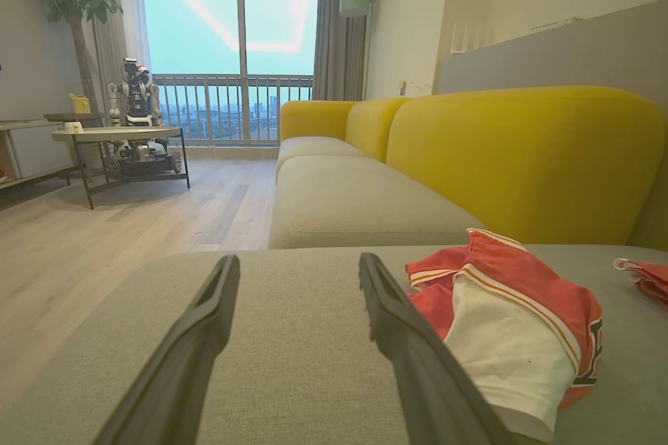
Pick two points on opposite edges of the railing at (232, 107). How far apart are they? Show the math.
Actual span ≈ 86.6 cm
Opposite edges: (232, 145), (233, 75)
Span in pixels = √((233 - 232)² + (145 - 75)²) = 70 px
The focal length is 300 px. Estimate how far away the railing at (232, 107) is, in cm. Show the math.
Depth = focal length × actual span / span in pixels = 300 × 86.6 / 70 = 371.1 cm
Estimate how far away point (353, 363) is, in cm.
29.9
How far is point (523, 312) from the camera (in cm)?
25.6
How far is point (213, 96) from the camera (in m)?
3.912
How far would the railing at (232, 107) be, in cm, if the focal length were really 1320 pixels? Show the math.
Depth = focal length × actual span / span in pixels = 1320 × 86.6 / 70 = 1633.0 cm
